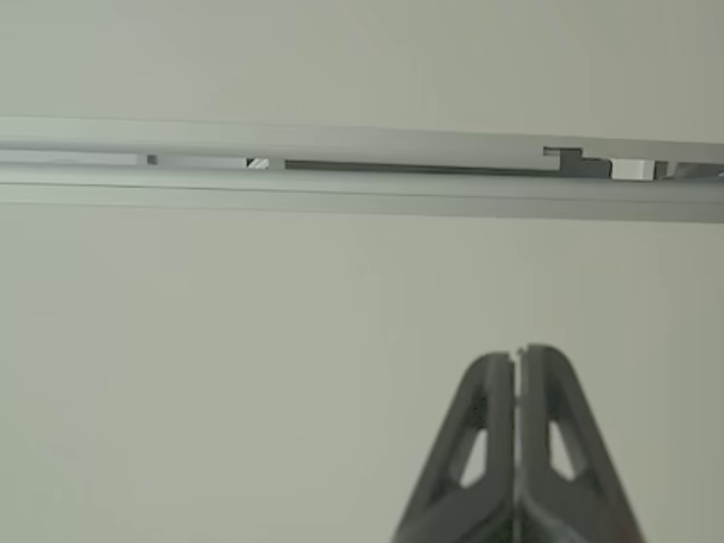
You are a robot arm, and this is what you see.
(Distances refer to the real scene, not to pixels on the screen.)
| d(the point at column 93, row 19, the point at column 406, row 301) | 35.0 cm |
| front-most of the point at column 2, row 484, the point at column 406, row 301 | the point at column 406, row 301 |
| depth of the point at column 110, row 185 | 75.6 cm |
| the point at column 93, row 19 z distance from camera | 71.8 cm |
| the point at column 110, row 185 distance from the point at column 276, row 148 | 14.3 cm |
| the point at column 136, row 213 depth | 76.4 cm |
